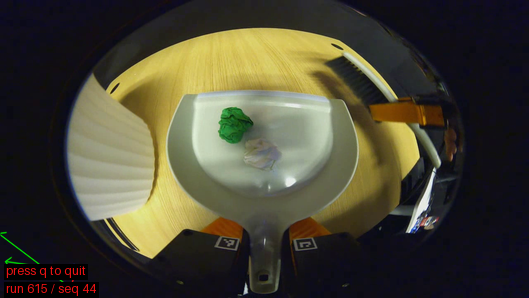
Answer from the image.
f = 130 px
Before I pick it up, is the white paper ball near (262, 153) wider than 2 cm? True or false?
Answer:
true
